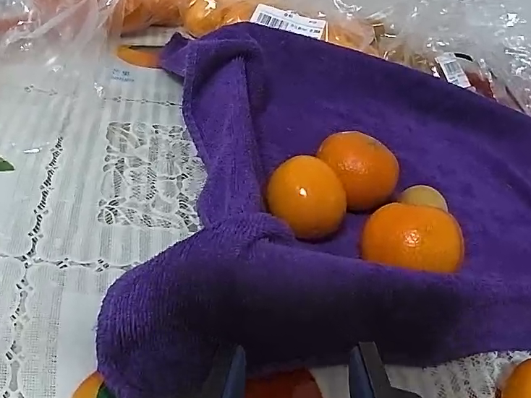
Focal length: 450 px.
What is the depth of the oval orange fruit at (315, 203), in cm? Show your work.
Actual size ≈ 3.5 cm
Edge pixels: (277, 167), (338, 225)
Size in pixels = sqrt((338 - 277)^2 + (225 - 167)^2) = 84 px
Depth = focal length * actual size / size in pixels = 450 * 3.5 / 84 = 18.8 cm
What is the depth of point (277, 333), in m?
0.138
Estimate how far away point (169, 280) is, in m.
0.123
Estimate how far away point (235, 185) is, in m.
0.155
